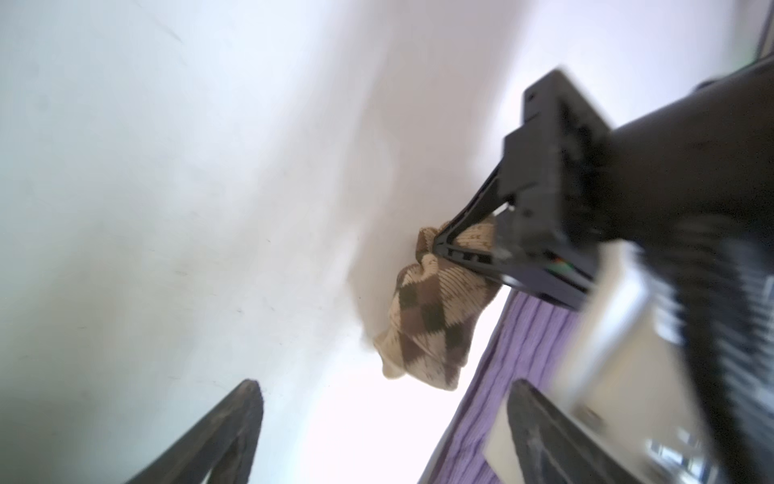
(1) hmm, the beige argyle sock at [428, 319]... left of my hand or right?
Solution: Right!
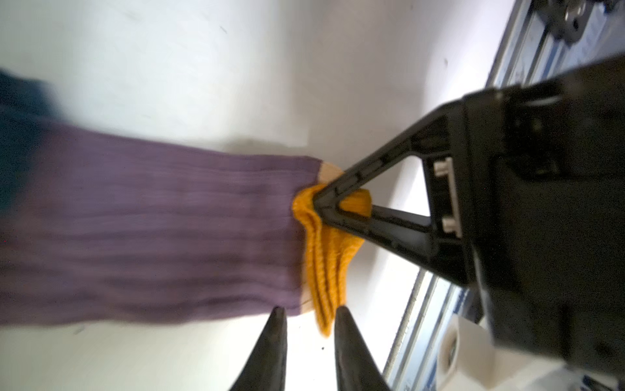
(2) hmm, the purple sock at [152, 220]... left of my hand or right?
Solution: Left!
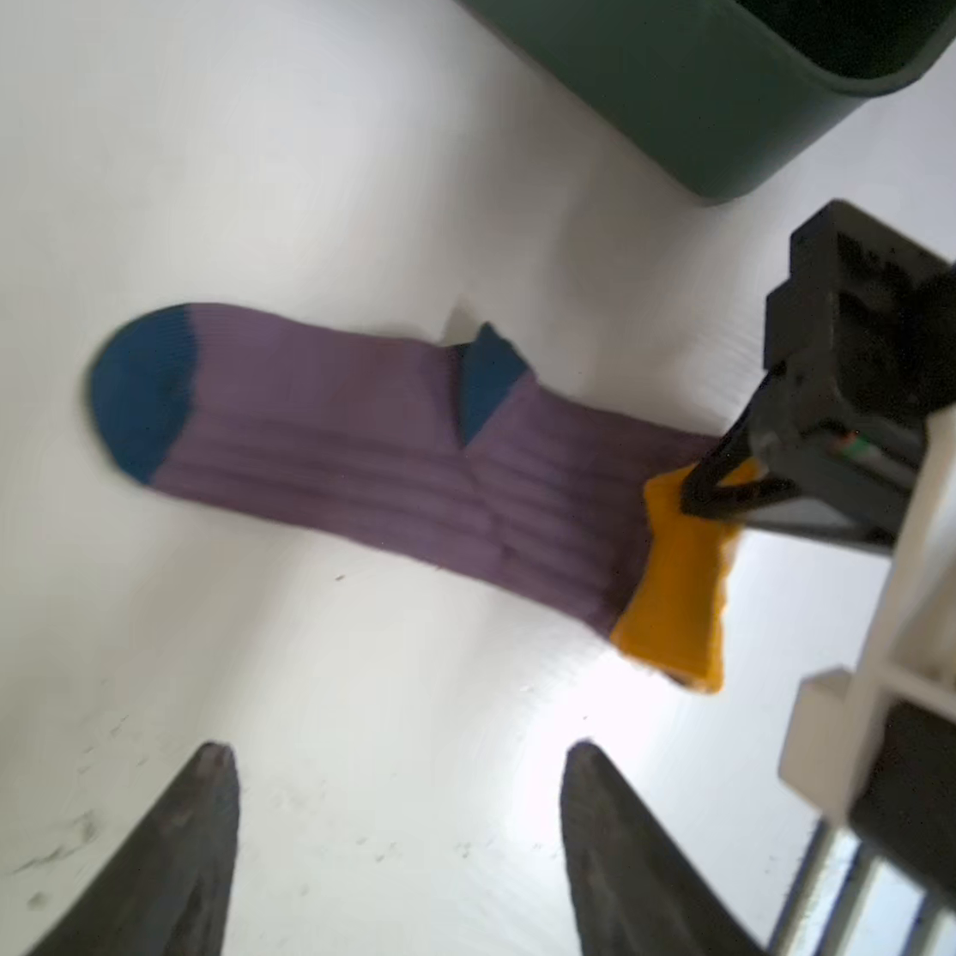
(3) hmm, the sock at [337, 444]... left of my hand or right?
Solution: Left!
